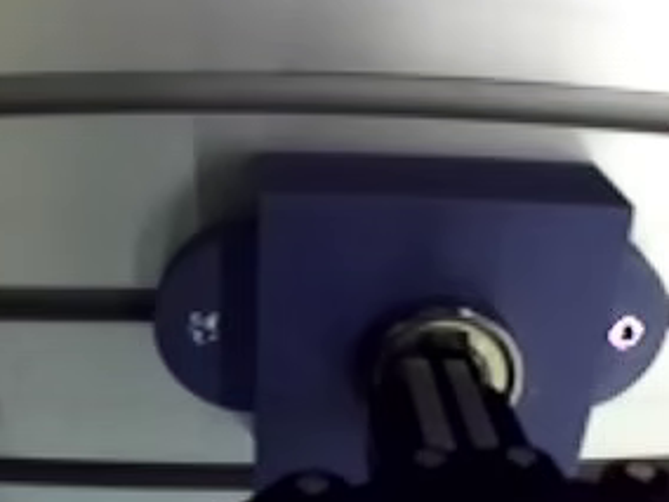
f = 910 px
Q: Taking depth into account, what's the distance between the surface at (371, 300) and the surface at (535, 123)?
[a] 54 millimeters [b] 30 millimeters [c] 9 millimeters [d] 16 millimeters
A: a
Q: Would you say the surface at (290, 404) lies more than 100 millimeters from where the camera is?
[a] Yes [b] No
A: a
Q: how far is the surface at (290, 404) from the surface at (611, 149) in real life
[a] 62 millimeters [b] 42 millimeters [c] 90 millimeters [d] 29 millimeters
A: c
